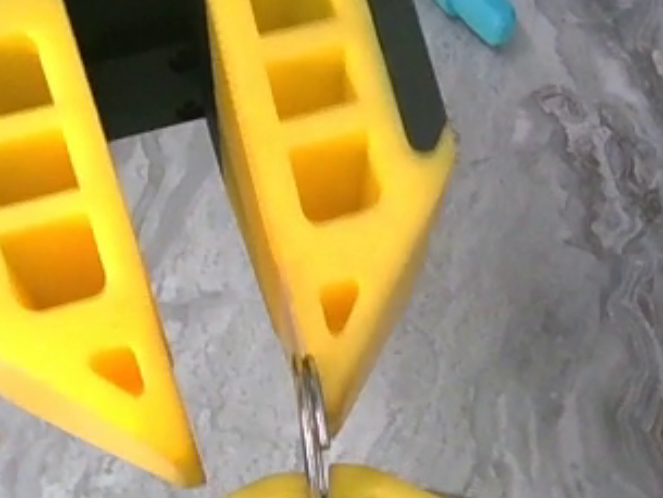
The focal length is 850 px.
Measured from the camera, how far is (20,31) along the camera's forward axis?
0.335ft

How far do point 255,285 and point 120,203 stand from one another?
242 millimetres

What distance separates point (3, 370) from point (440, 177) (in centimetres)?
5.7

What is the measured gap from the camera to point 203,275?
345mm

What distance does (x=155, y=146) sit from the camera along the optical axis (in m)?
0.39

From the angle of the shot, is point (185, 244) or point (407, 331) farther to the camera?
point (185, 244)

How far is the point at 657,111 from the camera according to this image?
0.41 meters

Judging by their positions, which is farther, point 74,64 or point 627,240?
point 627,240

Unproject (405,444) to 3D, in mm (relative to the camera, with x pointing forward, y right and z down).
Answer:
(302, 26, 68)

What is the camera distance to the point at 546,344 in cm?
32.9

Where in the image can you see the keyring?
[316, 427]

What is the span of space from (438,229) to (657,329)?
0.311ft

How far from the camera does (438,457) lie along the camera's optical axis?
0.30m

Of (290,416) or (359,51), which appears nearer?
(359,51)

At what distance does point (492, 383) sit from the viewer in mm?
318

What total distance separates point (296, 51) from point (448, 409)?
0.23 m

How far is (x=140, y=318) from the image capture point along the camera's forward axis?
0.10m

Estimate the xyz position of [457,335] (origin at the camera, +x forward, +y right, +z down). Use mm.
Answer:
(330, 48, 33)
